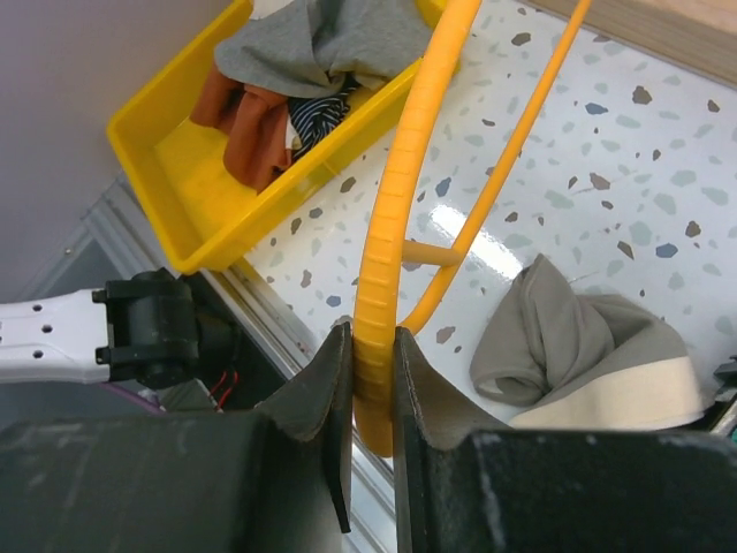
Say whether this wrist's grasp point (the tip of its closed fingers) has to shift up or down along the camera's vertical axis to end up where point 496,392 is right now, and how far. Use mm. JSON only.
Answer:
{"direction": "down", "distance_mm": 71}

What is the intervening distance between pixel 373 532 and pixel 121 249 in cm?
44.3

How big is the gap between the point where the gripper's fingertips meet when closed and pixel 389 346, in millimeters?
25

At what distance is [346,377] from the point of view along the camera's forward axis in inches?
4.06

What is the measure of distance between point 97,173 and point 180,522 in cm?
65.8

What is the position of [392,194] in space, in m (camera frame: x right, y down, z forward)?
(0.004, -0.023, 0.119)

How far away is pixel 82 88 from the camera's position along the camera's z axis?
0.49 meters

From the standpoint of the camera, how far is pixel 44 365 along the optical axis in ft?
1.00

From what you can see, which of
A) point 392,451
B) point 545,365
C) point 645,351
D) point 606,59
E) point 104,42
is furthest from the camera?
point 104,42

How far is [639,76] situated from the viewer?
0.41 meters

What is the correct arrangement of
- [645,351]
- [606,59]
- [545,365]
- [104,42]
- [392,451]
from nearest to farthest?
1. [392,451]
2. [645,351]
3. [545,365]
4. [606,59]
5. [104,42]

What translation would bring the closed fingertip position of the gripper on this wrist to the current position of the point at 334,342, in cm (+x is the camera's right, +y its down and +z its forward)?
(-1.0, -0.2, -2.5)

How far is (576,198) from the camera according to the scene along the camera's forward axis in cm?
40.0

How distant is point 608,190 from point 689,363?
167mm

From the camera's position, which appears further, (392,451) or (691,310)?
(691,310)

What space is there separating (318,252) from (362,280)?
357 millimetres

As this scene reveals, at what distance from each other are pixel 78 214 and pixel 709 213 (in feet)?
2.30

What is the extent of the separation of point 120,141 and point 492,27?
1.436 ft

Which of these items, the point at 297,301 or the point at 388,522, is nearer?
the point at 388,522

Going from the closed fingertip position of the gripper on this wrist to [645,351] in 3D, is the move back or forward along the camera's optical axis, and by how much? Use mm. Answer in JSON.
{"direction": "forward", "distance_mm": 148}

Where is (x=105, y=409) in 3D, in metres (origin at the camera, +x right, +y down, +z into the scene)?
(-0.313, 0.145, 0.516)

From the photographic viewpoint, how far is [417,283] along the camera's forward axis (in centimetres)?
43.0

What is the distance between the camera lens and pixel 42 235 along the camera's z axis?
570 millimetres

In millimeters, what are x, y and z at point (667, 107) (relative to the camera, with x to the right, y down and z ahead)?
(254, -154, 392)

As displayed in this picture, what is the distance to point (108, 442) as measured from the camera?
0.107 ft

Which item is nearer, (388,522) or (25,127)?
(388,522)

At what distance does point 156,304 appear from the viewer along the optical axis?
349mm
